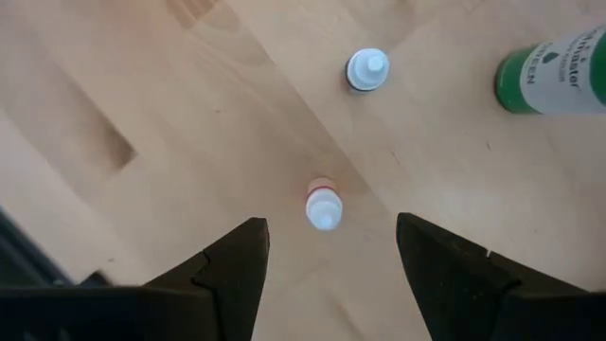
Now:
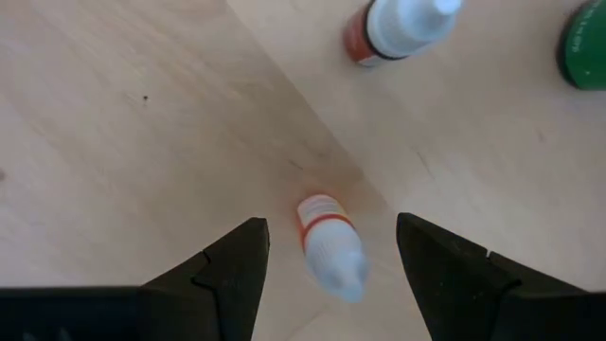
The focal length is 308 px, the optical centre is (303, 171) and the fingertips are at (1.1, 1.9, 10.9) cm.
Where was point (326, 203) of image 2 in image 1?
[325, 182]
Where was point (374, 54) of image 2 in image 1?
[353, 88]
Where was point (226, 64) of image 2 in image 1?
[269, 93]
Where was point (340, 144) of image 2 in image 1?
[337, 144]
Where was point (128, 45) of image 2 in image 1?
[211, 79]
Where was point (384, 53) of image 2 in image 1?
[359, 88]
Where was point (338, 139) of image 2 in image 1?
[337, 142]
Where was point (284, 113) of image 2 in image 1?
[302, 124]
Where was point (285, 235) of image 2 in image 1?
[298, 205]
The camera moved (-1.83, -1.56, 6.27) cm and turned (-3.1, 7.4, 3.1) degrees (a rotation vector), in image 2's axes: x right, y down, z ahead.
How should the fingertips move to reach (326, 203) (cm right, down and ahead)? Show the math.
Match in image 1: (325, 182)
Lens distortion: small
Corrected for the turn = (325, 182) rotated by (3.1, -7.4, -3.1) degrees = (285, 165)
Shift in x = 285 − 326 = -41 px
Pixels from centre = 285 − 303 = -18 px
Depth = (focal length × move right − pixels from centre × move ahead) ÷ shift = (308 × (-1.83) − (-18) × 6.27) ÷ (-41) = (-563.64 − (-112.86)) ÷ (-41) = -450.78 ÷ (-41) = 11.0 cm
Right of the camera = (x − centre x) × depth ÷ focal length = (326 − 303) × 11.0 ÷ 308 = 0.8 cm
Down from the camera = (y − centre y) × depth ÷ focal length = (203 − 171) × 11.0 ÷ 308 = 1.1 cm
From the fingertips = (right, down, depth) − fingertips = (0.8, 1.1, 11.0) − (1.1, 1.9, 10.9) = (-0.3, -0.8, 0.1) cm
Between the fingers? yes
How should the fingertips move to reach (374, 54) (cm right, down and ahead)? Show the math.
Match in image 1: (353, 88)
Lens distortion: small
Corrected for the turn = (353, 88) rotated by (3.1, -7.4, -3.1) degrees = (308, 69)
Shift in x = 308 − 374 = -66 px
Pixels from centre = 308 − 303 = 5 px
Depth = (focal length × move right − pixels from centre × move ahead) ÷ shift = (308 × (-1.83) − 5 × 6.27) ÷ (-66) = (-563.64 − 31.35) ÷ (-66) = -594.99 ÷ (-66) = 9.0 cm
Right of the camera = (x − centre x) × depth ÷ focal length = (374 − 303) × 9.0 ÷ 308 = 2.1 cm
Down from the camera = (y − centre y) × depth ÷ focal length = (54 − 171) × 9.0 ÷ 308 = -3.4 cm
From the fingertips = (right, down, depth) − fingertips = (2.1, -3.4, 9.0) − (1.1, 1.9, 10.9) = (1.0, -5.3, -1.9) cm
Between the fingers? no
